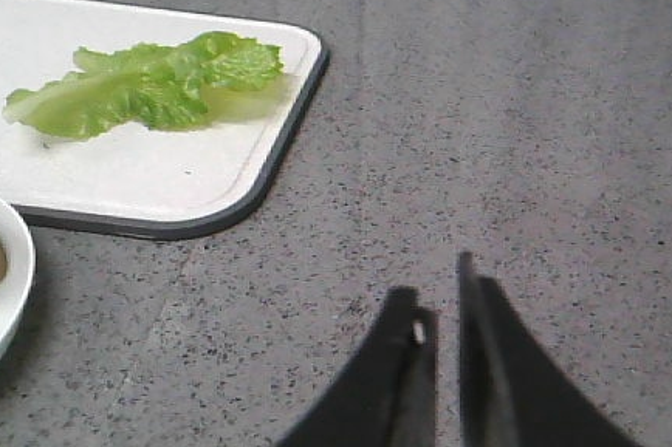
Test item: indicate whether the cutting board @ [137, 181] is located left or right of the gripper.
Left
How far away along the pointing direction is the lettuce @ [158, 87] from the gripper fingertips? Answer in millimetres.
341 millimetres
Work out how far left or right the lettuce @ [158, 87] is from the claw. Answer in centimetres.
Left by 16.9 centimetres
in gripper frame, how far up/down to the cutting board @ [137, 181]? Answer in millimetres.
Down by 96 millimetres
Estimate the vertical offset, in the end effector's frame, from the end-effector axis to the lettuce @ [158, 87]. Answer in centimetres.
Down by 6.5 centimetres
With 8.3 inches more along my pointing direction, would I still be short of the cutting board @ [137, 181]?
Yes
